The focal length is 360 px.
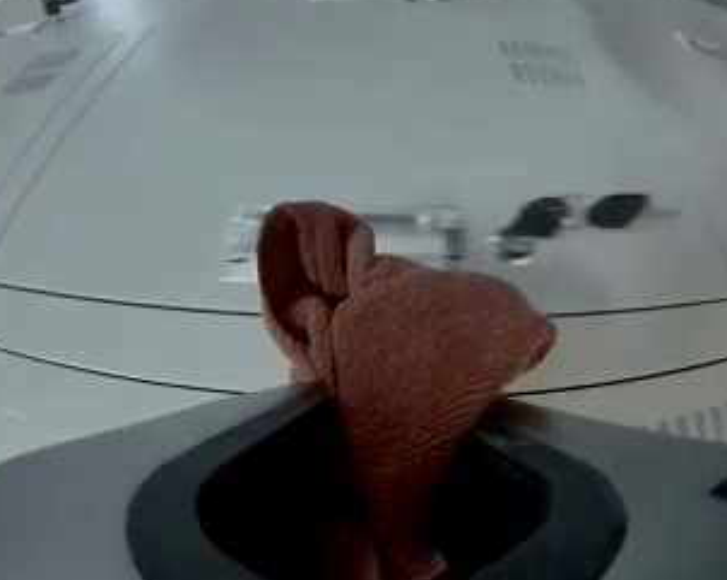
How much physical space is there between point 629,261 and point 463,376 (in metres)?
0.149

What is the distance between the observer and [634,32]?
11.18 inches

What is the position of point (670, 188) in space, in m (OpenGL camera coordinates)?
(0.207, 0.058, -0.195)

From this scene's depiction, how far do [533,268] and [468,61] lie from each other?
175 mm

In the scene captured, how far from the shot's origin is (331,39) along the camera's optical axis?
240 millimetres

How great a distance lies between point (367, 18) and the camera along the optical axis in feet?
0.846

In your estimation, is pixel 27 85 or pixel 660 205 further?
pixel 27 85

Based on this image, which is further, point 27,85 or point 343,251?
point 27,85

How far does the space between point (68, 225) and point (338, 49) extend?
0.219 m

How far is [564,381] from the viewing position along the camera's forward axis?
0.147m

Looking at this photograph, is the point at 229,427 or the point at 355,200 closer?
the point at 229,427

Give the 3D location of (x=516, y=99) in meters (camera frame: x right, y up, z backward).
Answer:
(0.108, 0.128, -0.217)

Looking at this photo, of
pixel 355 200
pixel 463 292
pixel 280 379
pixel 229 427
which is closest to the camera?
pixel 229 427

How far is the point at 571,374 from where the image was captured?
0.486 ft

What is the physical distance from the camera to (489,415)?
0.289 feet

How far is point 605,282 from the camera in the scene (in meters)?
0.166

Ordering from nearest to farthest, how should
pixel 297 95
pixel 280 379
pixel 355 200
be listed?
pixel 280 379 < pixel 355 200 < pixel 297 95

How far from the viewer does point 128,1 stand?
0.949 ft

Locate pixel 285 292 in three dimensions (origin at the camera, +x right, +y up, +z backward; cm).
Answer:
(-2.4, -0.1, -11.1)

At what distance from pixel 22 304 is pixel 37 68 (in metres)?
0.272

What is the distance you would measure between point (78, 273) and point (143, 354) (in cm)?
6.0

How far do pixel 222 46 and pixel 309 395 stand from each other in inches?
10.87

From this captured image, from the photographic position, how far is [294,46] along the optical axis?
234 millimetres
